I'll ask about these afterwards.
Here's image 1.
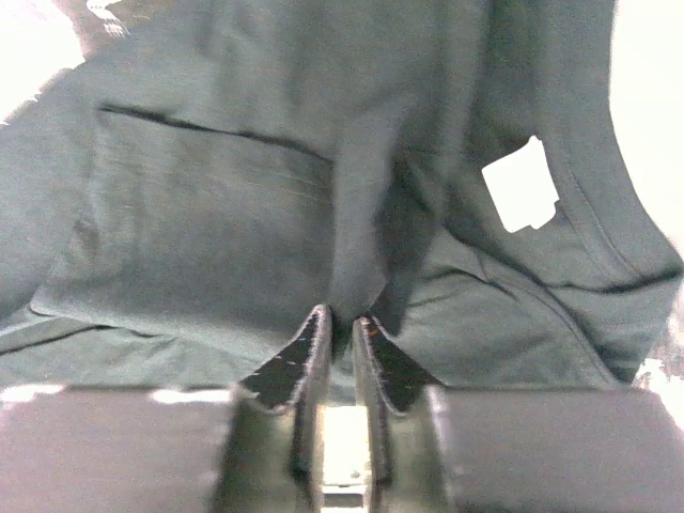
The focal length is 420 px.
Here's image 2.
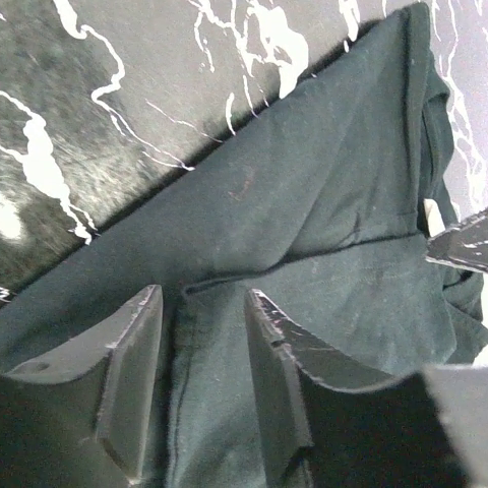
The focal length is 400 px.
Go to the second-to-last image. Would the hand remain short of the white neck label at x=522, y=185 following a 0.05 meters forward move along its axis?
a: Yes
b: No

a

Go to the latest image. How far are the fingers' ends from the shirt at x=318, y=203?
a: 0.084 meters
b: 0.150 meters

a

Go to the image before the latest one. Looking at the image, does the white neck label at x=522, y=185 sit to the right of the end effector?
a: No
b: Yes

b

